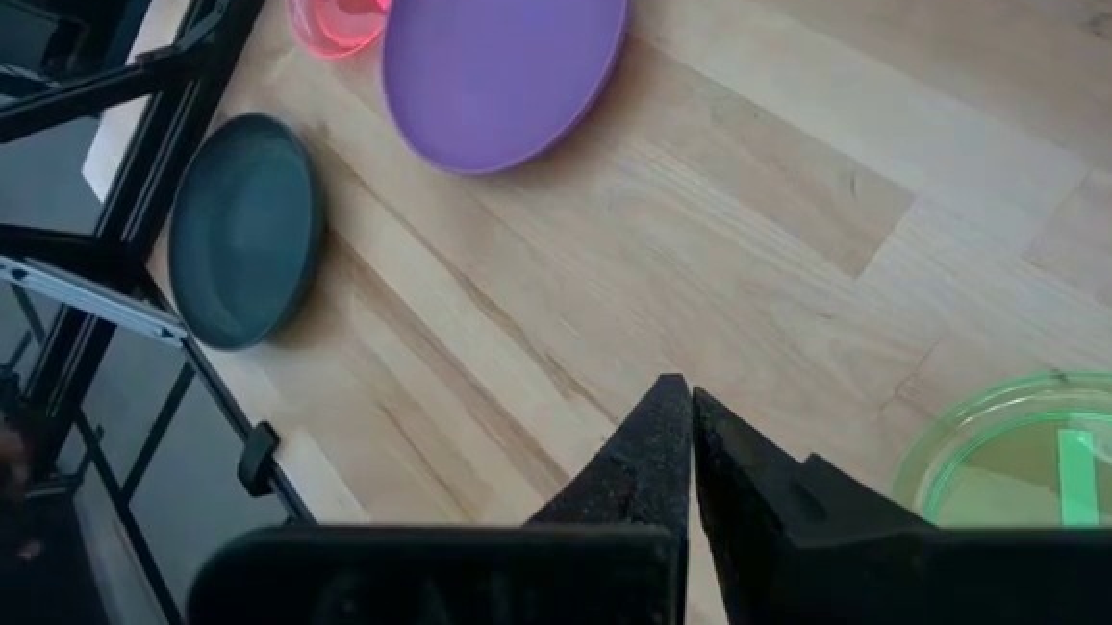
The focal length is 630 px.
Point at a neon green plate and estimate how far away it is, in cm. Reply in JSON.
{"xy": [1074, 449], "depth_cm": 25.7}
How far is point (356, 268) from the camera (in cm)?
47.0
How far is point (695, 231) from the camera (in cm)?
34.4
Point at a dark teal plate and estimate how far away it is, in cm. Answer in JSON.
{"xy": [251, 208], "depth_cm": 52.7}
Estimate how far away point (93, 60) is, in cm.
225.0
